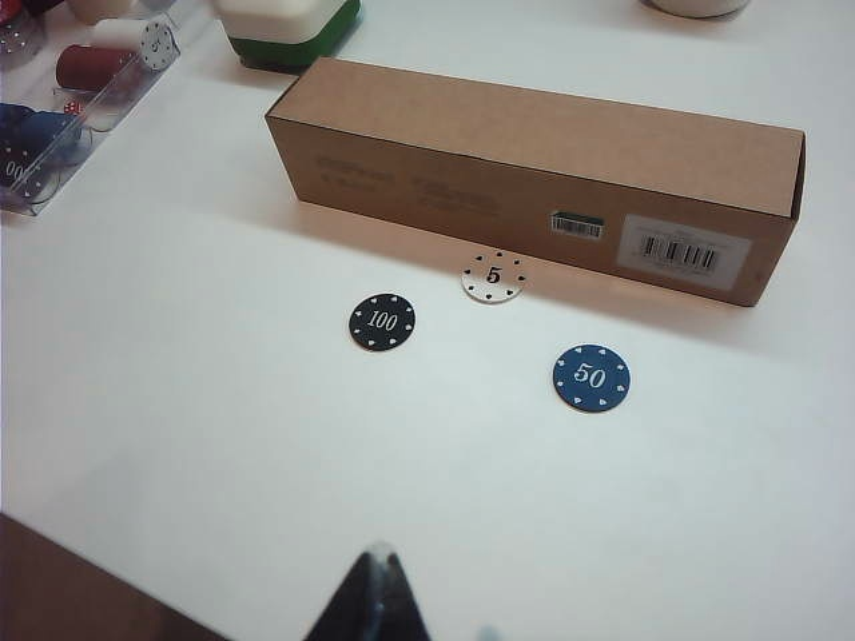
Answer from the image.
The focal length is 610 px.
Along the approach vector, what's the offset from the TCP to the box at (681, 200)? Use inches. Return JSON.
=> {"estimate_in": 8.6}
From the camera, how far is the white chip at (494, 277)? Use inches. Return JSON.
=> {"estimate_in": 14.0}
Is my end effector aligned on the white chip at (494, 277) inside 1 in? Return JSON.
=> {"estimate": false}
quick check: the box at (681, 200) left or right of the tool tip
Return JSON.
=> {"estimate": "right"}
